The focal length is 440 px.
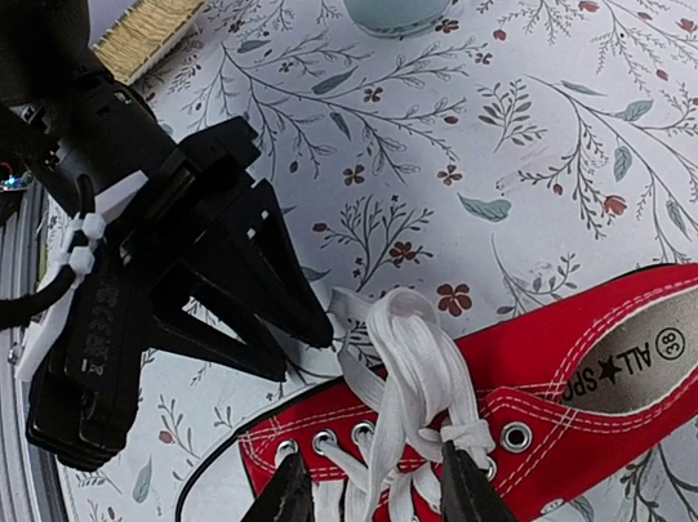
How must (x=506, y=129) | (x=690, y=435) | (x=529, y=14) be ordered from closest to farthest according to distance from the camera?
(x=690, y=435) → (x=506, y=129) → (x=529, y=14)

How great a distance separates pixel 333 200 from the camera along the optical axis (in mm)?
244

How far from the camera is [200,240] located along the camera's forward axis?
0.494ft

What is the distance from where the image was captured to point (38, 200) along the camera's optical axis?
1.242 feet

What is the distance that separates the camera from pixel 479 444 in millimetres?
115

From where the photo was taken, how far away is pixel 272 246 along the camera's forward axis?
0.651 feet

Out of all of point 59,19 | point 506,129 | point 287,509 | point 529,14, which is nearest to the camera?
point 287,509

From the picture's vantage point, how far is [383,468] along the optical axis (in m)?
0.118

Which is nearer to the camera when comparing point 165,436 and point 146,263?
point 146,263

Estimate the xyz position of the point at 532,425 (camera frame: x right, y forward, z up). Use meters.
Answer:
(0.054, 0.117, -0.050)

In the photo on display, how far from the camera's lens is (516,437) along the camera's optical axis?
0.389 ft

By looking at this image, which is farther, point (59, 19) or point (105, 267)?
point (105, 267)

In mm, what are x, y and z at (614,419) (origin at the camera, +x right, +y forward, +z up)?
(76, 105, -47)

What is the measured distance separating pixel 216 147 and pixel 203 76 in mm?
244

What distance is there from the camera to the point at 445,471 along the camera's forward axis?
92mm

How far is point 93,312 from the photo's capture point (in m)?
0.103

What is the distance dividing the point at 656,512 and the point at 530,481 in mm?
81

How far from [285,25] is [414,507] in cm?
35.9

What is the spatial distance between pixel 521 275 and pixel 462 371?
8.7 cm

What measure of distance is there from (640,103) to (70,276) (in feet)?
0.906

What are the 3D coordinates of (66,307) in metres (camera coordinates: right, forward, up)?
(-0.074, 0.098, -0.013)

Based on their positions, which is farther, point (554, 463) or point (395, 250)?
point (395, 250)

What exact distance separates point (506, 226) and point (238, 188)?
0.125m
